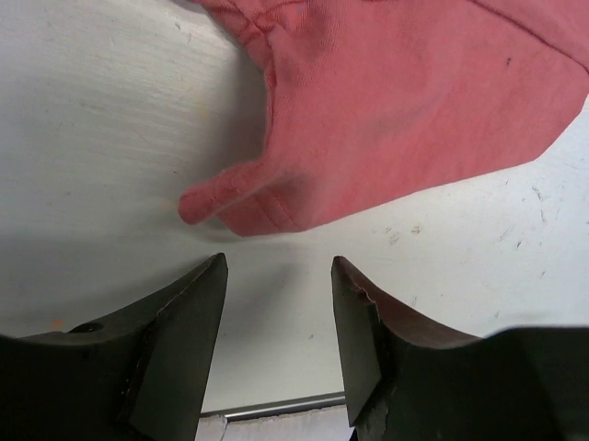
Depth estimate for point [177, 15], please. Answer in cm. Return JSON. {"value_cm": 11.7}
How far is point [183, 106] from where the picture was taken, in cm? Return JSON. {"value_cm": 12.7}
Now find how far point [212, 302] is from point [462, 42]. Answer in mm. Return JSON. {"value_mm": 156}
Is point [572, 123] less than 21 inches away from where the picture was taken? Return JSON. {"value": true}
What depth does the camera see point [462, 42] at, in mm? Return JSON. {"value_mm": 161}
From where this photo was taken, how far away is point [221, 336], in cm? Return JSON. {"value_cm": 16.7}
